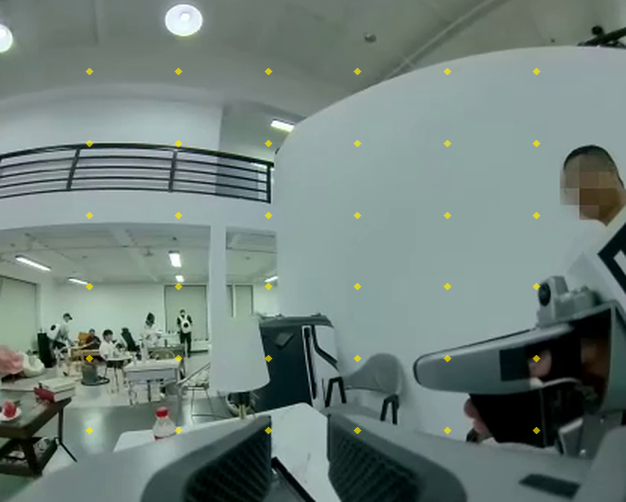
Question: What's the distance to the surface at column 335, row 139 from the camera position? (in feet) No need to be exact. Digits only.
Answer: 8

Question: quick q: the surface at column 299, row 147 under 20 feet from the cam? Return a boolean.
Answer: true

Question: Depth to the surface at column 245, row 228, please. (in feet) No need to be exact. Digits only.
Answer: 11

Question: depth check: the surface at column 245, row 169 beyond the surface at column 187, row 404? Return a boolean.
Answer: true

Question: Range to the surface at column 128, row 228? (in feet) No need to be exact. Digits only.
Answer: 9

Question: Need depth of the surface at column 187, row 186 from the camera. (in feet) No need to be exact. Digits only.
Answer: 10

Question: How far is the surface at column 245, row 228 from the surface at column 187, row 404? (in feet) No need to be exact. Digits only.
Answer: 9

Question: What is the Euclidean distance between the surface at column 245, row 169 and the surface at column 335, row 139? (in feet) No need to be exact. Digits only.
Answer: 6

